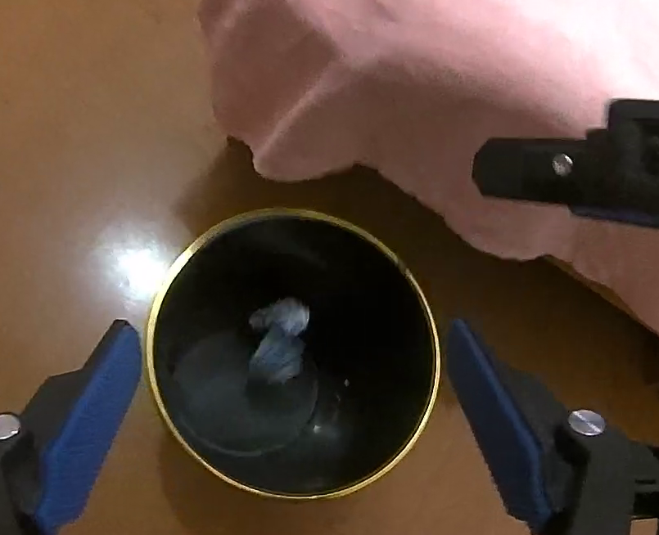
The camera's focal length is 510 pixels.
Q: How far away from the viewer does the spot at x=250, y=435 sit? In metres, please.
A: approx. 0.534 metres
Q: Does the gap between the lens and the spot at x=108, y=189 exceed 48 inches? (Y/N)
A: N
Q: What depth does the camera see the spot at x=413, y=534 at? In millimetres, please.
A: approx. 599 millimetres
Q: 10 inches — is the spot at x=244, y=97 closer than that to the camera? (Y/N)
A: N
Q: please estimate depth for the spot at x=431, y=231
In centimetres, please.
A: approx. 75.2 centimetres
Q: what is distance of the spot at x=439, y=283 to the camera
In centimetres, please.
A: approx. 72.5 centimetres
